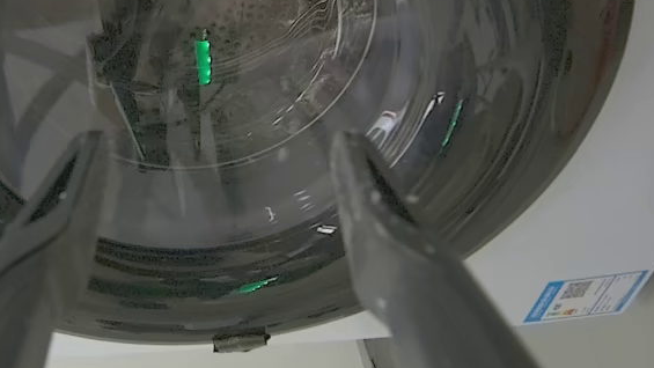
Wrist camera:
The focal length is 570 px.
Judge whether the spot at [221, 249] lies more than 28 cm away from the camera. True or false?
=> True.
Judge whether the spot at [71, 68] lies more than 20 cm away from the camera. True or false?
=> True.
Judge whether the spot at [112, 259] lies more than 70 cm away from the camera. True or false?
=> False.
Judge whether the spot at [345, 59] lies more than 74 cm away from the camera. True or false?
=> False.
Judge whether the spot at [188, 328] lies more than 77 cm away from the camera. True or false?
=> False.
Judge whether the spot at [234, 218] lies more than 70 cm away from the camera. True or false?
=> False.
